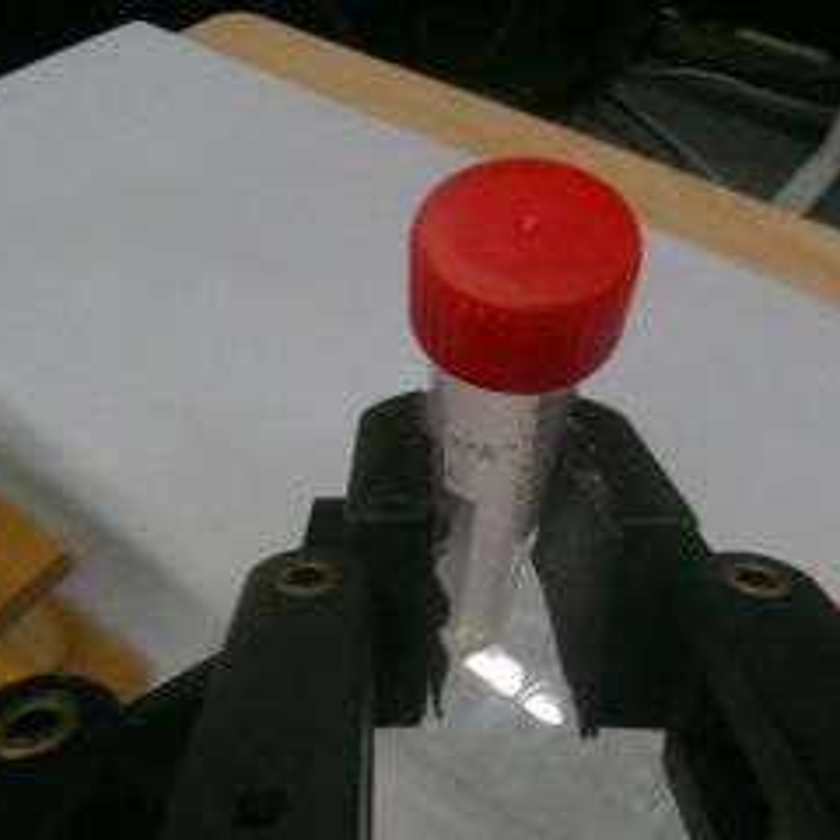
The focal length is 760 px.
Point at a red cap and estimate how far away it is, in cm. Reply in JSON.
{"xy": [523, 260], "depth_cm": 5.3}
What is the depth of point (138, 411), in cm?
32.3
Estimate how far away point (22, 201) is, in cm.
41.9
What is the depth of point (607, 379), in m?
0.340
